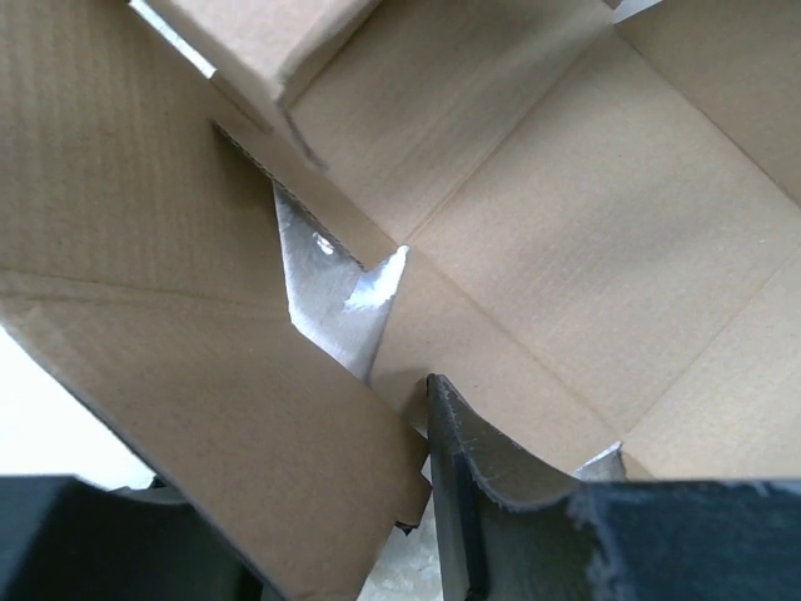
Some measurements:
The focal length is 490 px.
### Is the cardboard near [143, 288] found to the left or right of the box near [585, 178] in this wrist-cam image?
Left.

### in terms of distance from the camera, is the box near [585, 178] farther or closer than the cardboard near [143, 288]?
Farther.

